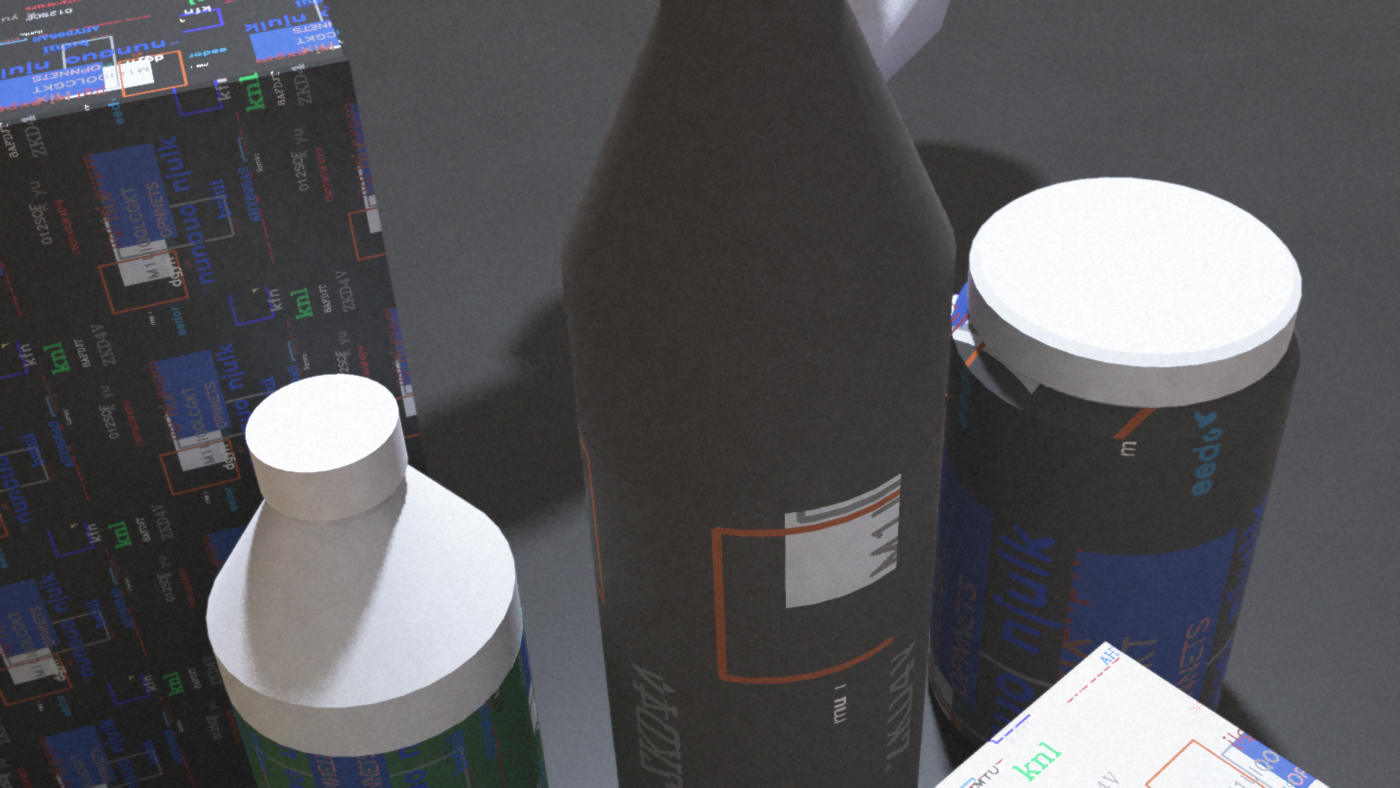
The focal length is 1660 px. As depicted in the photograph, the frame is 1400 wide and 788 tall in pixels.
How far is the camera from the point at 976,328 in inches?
15.08

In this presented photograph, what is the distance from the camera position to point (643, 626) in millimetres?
348

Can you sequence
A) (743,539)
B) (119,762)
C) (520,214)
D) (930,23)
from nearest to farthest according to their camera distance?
(743,539) → (119,762) → (930,23) → (520,214)

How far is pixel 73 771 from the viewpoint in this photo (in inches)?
16.87

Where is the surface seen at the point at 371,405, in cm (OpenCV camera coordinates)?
(-6.6, 0.2, 33.4)

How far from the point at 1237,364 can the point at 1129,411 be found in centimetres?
2.5

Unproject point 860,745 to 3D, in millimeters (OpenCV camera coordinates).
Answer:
(35, 77, 365)

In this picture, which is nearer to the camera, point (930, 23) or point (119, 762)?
point (119, 762)

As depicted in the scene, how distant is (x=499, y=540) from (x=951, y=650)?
0.138 meters

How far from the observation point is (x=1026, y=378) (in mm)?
373

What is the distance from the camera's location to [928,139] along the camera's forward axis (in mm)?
706

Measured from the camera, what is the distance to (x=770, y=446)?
30.3 cm

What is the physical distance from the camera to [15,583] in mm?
387

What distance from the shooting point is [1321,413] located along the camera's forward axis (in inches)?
22.01

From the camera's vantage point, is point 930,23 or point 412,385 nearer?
point 930,23

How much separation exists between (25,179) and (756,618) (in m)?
0.169

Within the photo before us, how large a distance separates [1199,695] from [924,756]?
75 millimetres
